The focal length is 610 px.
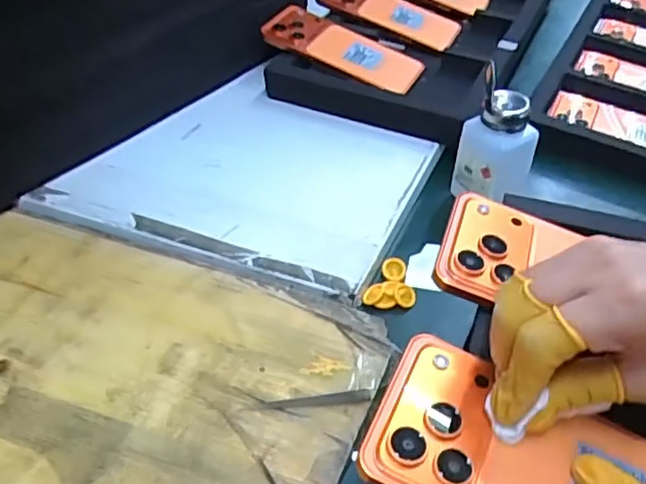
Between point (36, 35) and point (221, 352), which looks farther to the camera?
point (36, 35)

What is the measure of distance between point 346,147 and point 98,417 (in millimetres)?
361

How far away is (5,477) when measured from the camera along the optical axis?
38.5 centimetres

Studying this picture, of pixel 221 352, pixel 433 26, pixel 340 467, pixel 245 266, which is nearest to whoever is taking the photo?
pixel 340 467

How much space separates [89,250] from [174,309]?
0.101 m

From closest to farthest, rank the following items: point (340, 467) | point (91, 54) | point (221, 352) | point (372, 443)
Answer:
point (372, 443), point (340, 467), point (221, 352), point (91, 54)

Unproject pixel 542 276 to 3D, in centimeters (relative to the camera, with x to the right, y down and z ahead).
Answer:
(9.4, 1.5, 25.1)

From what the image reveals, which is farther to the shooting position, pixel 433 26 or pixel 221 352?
pixel 433 26

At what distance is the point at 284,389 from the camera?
1.383 ft

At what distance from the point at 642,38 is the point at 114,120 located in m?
0.694

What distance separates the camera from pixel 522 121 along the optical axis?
523 mm

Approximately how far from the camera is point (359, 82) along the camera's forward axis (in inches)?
25.96

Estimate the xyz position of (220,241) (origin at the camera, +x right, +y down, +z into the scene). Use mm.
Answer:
(-83, 1, 527)

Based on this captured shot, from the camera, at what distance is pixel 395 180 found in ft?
1.942

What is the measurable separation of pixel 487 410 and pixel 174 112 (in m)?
0.507

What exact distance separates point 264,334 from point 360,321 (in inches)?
2.83

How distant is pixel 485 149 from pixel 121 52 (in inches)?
13.36

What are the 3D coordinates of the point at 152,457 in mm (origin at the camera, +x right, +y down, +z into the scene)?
(-105, 135, 388)

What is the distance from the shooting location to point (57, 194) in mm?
569

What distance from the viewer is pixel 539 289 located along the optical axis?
0.242 metres

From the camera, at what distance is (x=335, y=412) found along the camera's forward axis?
40.5cm

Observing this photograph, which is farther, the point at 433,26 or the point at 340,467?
the point at 433,26

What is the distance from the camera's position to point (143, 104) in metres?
0.639
